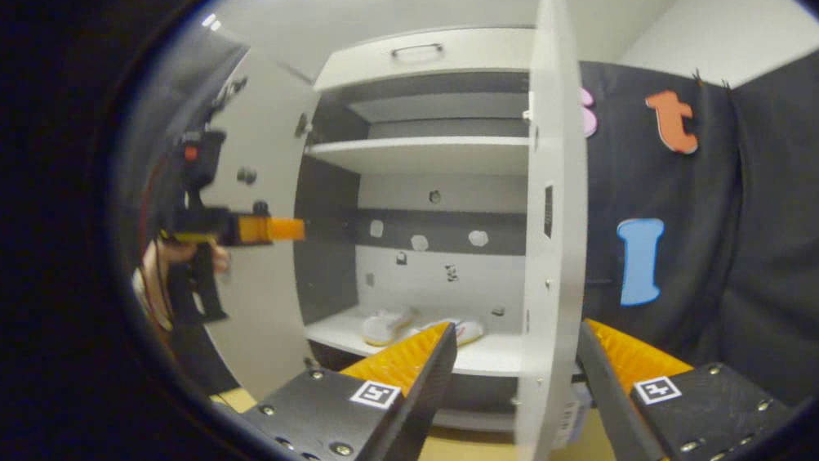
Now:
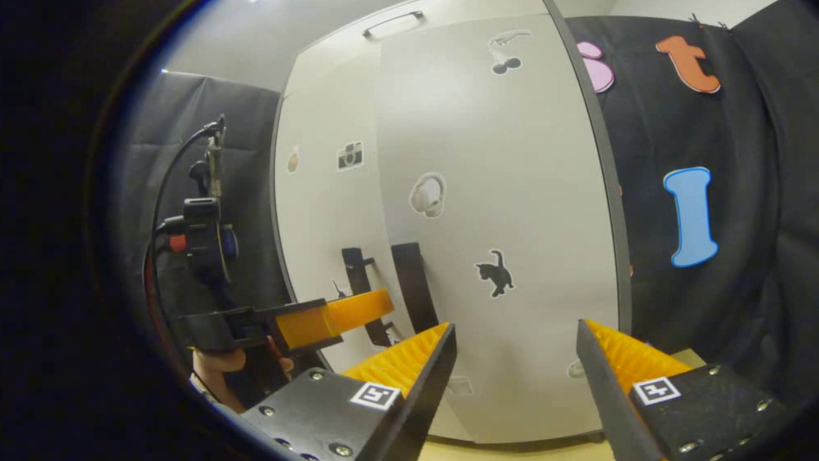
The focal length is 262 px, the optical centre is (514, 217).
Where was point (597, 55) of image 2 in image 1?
[588, 103]
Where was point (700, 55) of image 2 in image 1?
[686, 114]
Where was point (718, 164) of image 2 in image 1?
[675, 219]
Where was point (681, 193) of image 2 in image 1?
[632, 240]
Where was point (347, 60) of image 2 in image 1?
[373, 75]
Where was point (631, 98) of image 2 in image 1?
[607, 147]
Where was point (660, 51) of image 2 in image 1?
[649, 106]
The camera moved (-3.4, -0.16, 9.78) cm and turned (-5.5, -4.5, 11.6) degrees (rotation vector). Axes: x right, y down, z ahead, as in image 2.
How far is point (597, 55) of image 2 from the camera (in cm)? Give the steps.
Match in image 1: (588, 103)
Lens distortion: too large to triangulate
Estimated depth ≈ 61.0 cm
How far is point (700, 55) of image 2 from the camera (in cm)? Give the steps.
Match in image 1: (686, 114)
Lens distortion: too large to triangulate
Estimated depth ≈ 54.6 cm
